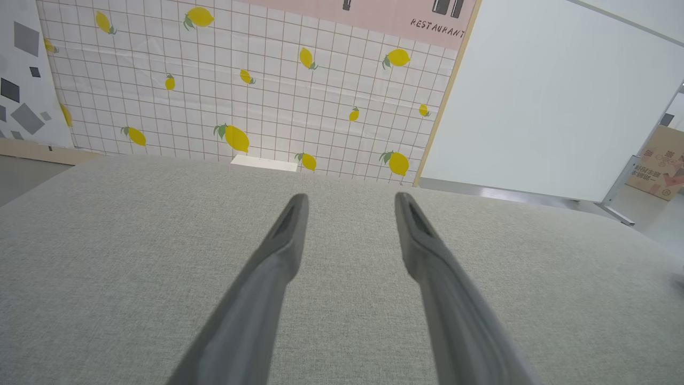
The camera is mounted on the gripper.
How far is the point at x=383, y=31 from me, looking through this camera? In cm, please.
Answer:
77.8
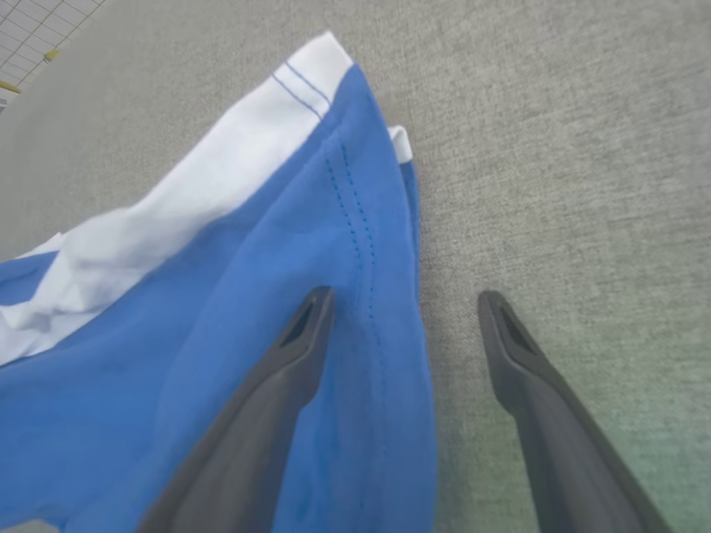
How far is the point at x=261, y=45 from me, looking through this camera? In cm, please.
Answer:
16.6
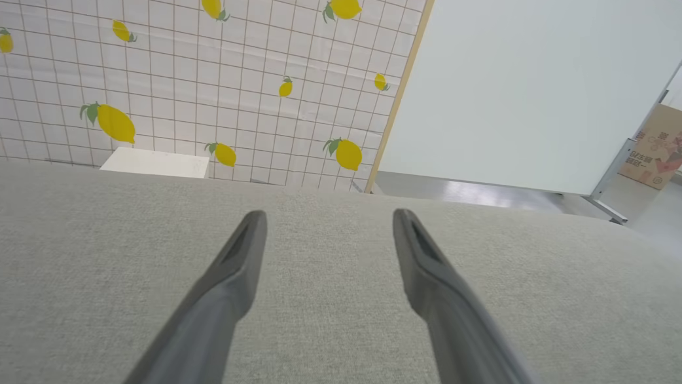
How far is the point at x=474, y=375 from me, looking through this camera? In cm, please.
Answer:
5.9
